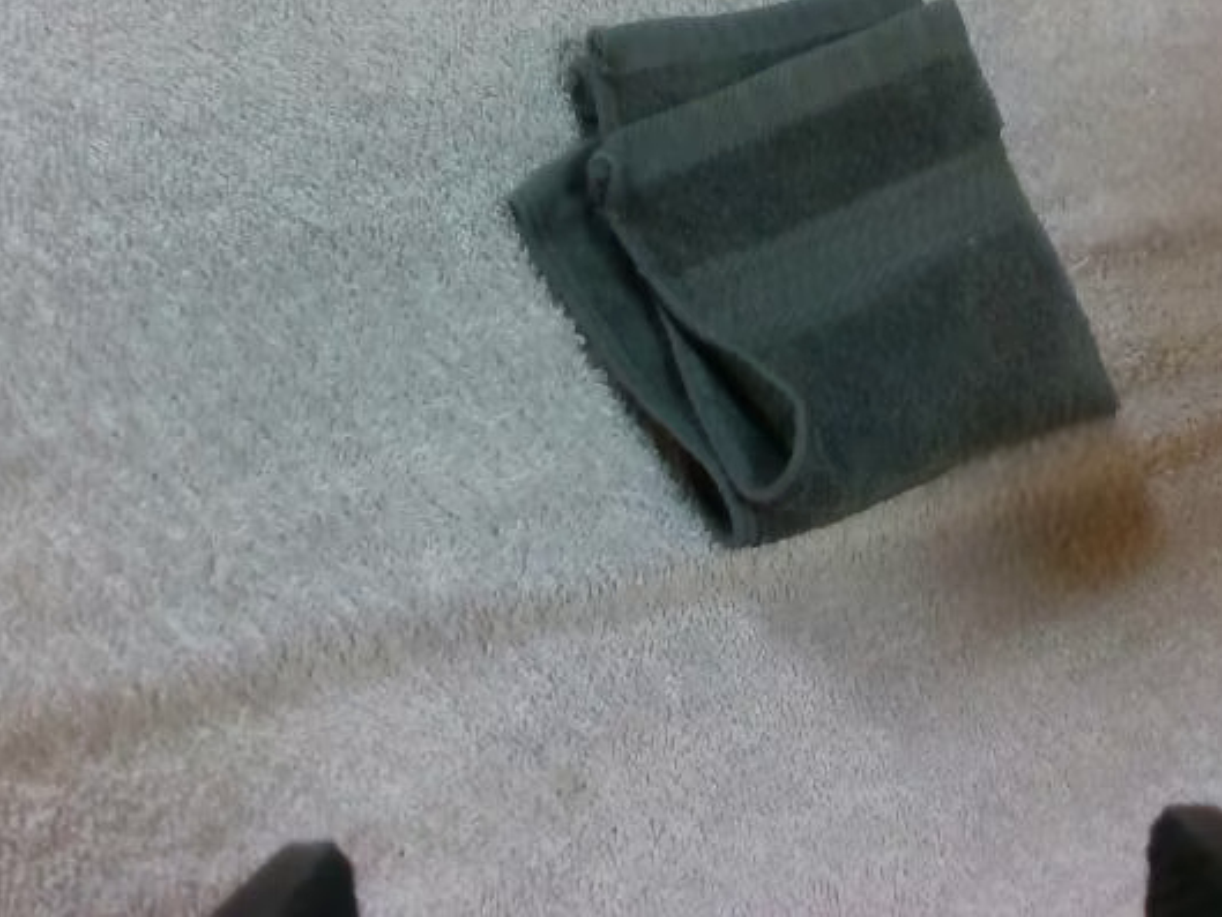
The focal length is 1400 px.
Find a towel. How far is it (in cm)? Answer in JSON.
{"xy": [788, 236], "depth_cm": 39.6}
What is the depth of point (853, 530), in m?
0.39
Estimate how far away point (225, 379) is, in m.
0.33
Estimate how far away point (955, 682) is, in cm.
39.6
